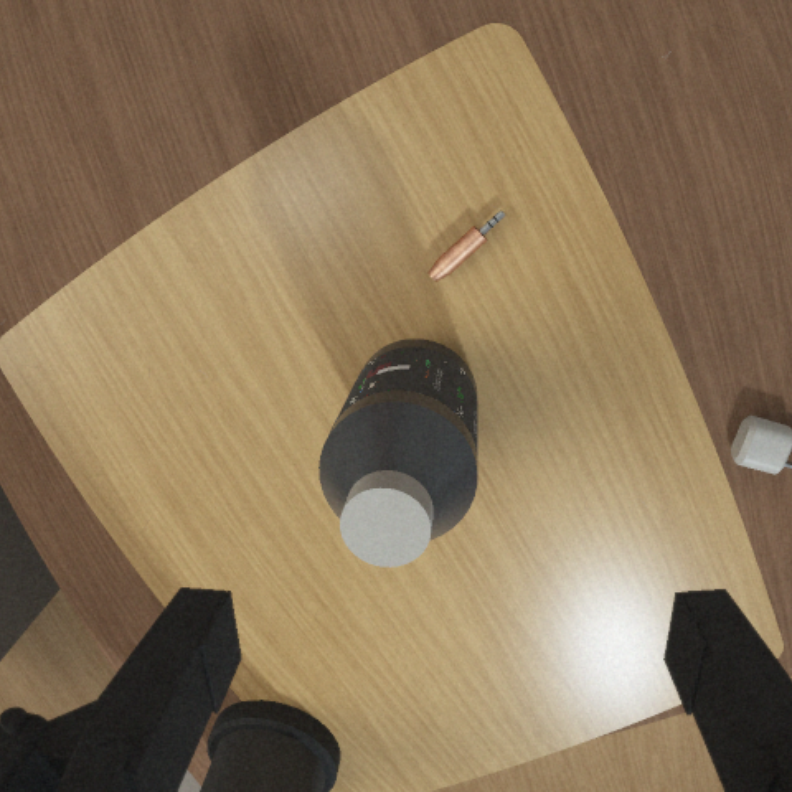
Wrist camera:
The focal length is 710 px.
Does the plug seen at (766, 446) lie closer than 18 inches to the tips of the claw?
yep

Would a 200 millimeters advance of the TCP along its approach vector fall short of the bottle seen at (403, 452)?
nope

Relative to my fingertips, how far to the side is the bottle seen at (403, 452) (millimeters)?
left: 17

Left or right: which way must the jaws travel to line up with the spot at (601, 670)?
right

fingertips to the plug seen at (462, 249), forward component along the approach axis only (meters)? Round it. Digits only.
0.21

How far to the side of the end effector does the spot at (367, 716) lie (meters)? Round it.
left: 0.05

